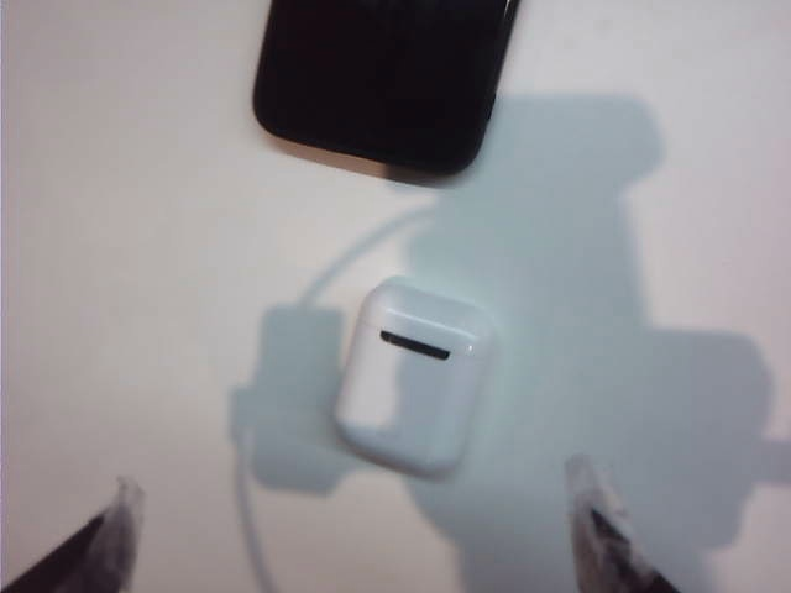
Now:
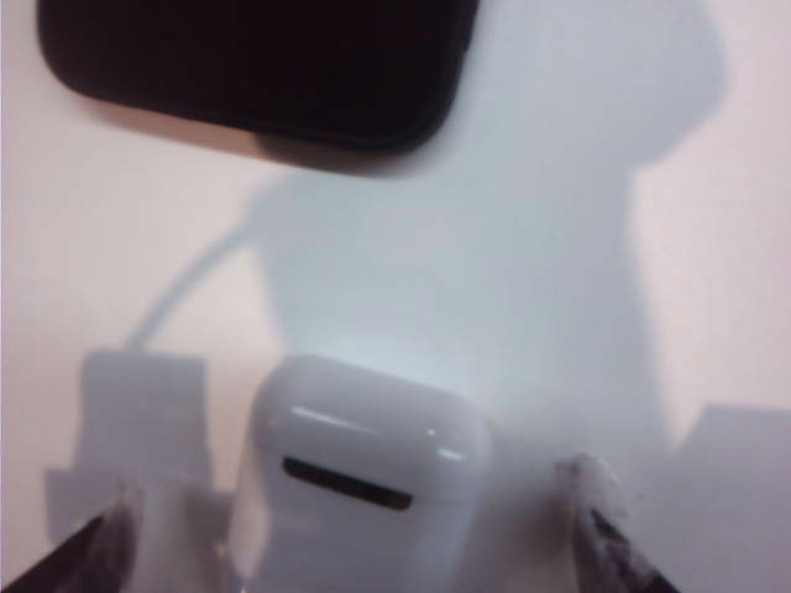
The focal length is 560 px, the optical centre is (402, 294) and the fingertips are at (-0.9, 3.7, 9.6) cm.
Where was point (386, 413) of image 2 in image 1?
[436, 311]
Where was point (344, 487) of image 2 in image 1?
[411, 349]
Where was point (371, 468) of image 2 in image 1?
[427, 338]
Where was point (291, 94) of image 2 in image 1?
[396, 139]
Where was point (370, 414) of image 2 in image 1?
[427, 311]
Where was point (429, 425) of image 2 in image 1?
[459, 317]
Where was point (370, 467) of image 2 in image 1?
[426, 337]
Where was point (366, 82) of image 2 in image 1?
[436, 133]
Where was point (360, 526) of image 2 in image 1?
[419, 370]
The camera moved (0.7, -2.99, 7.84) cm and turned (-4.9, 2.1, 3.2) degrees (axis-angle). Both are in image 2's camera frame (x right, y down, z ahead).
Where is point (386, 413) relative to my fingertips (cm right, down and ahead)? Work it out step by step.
Same point in image 1: (436, 311)
Lens distortion: small
With the camera's turn undone = (436, 311) rotated by (4.9, -2.1, -3.2) degrees = (415, 262)
Parallax in y = 262 − 413 = -151 px
Pixels from centre = 262 − 294 = -32 px
Depth = (focal length × move down − pixels from centre × move ahead) ÷ parallax = (560 × (-2.99) − (-32) × 7.84) ÷ (-151) = (-1674.4 − (-250.88)) ÷ (-151) = -1423.52 ÷ (-151) = 9.4 cm
Right of the camera = (x − centre x) × depth ÷ focal length = (386 − 402) × 9.4 ÷ 560 = -0.3 cm
Down from the camera = (y − centre y) × depth ÷ focal length = (413 − 294) × 9.4 ÷ 560 = 2.0 cm
From the fingertips = (right, down, depth) − fingertips = (-0.3, 2.0, 9.4) − (-0.9, 3.7, 9.6) = (0.6, -1.7, -0.2) cm
Is that point where the fingertips would close? maybe
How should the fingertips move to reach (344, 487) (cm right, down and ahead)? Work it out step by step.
Same point in image 1: (411, 349)
Lens distortion: small
With the camera's turn undone = (411, 349) rotated by (4.9, -2.1, -3.2) degrees = (392, 301)
Parallax in y = 301 − 487 = -186 px
Pixels from centre = 301 − 294 = 7 px
Depth = (focal length × move down − pixels from centre × move ahead) ÷ parallax = (560 × (-2.99) − 7 × 7.84) ÷ (-186) = (-1674.4 − 54.88) ÷ (-186) = -1729.28 ÷ (-186) = 9.3 cm
Right of the camera = (x − centre x) × depth ÷ focal length = (344 − 402) × 9.3 ÷ 560 = -1.0 cm
Down from the camera = (y − centre y) × depth ÷ focal length = (487 − 294) × 9.3 ÷ 560 = 3.2 cm
From the fingertips = (right, down, depth) − fingertips = (-1.0, 3.2, 9.3) − (-0.9, 3.7, 9.6) = (-0.1, -0.5, -0.3) cm
Is that point where the fingertips would close? yes
